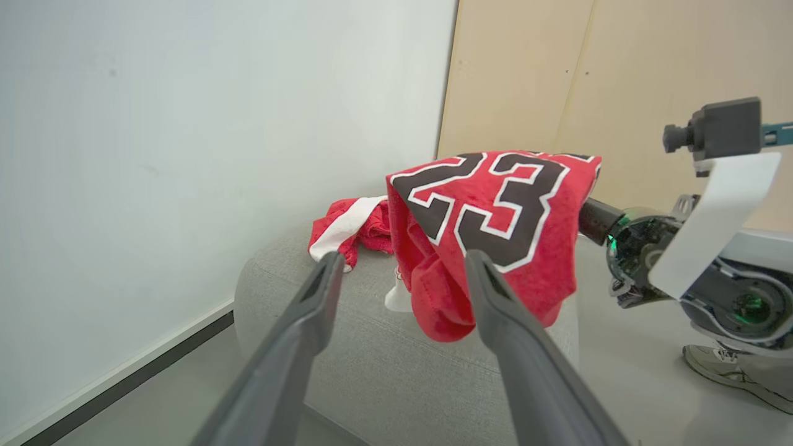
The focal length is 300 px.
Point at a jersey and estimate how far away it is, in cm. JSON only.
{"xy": [495, 210], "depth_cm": 17.0}
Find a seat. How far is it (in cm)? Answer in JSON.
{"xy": [372, 347], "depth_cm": 41.0}
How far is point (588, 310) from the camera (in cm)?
96.4
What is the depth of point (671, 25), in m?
1.04
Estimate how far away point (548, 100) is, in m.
1.29
